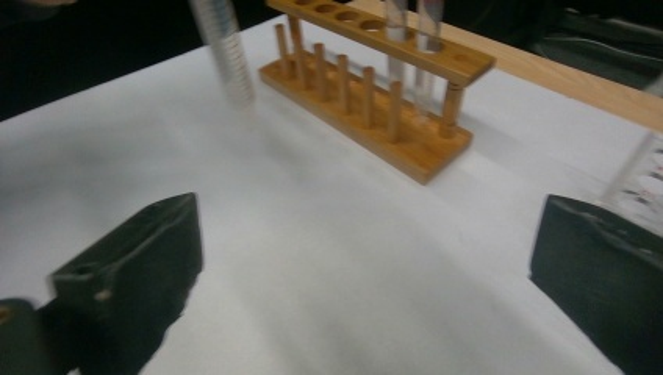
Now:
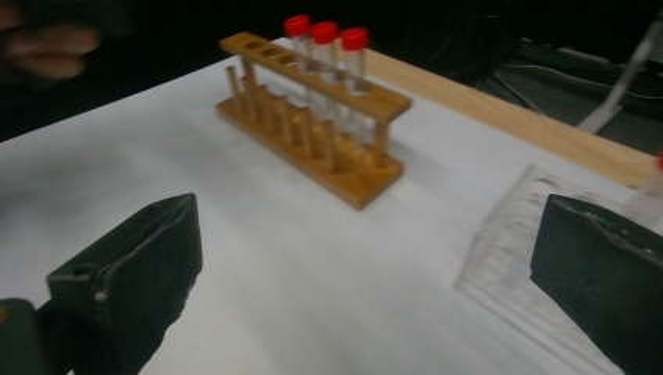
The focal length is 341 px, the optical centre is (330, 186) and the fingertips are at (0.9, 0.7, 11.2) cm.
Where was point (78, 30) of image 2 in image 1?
out of view
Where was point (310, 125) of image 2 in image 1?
[370, 89]
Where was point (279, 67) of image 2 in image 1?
[335, 24]
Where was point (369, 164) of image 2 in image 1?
[434, 134]
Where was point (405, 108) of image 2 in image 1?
[487, 68]
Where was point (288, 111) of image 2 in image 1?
[343, 75]
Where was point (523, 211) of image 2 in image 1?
[645, 186]
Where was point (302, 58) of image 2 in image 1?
[363, 14]
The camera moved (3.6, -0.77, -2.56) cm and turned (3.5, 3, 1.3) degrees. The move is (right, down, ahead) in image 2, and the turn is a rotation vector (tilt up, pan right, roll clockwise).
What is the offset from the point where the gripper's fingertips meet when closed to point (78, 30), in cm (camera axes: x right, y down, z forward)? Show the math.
Same point in image 1: out of view, so can't triangulate
Depth ~ 19.4 cm
Right of the camera ~ -14.5 cm
Down from the camera ~ -9.0 cm
From the fingertips = (right, down, depth) - fingertips = (-14.5, -9.0, 19.4) - (0.9, 0.7, 11.2) = (-15.4, -9.7, 8.2) cm
Between the fingers? no
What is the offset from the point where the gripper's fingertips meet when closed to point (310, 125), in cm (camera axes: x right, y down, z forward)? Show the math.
Same point in image 1: (370, 89)
Lens distortion: small
With the camera's turn undone = (370, 89) rotated by (-3.5, -3, -1.3) degrees = (350, 111)
Parallax in x = 350 - 310 = 40 px
Pixels from centre = 350 - 330 = 20 px
Depth = (focal length * move right - pixels from centre * move ahead) / parallax = (341 * 3.6 - 20 * (-2.56)) / 40 = (1227.6 - (-51.2)) / 40 = 1278.8 / 40 = 32.0 cm
Right of the camera = (x - centre x) * depth / focal length = (310 - 330) * 32.0 / 341 = -1.9 cm
Down from the camera = (y - centre y) * depth / focal length = (125 - 186) * 32.0 / 341 = -5.7 cm
From the fingertips = (right, down, depth) - fingertips = (-1.9, -5.7, 32.0) - (0.9, 0.7, 11.2) = (-2.8, -6.4, 20.8) cm
Between the fingers? no
